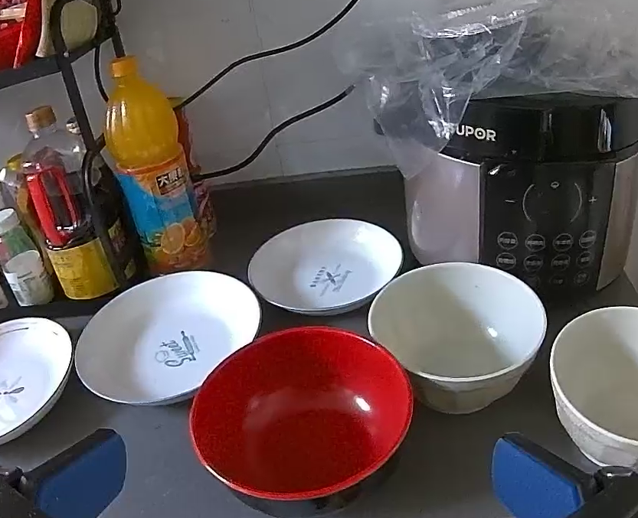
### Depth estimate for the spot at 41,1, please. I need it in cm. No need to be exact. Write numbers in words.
Fifty-one centimetres.

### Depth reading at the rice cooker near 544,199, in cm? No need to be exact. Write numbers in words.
Forty-seven centimetres.

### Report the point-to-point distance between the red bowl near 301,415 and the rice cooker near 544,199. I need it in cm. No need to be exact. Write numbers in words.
Twenty-eight centimetres.

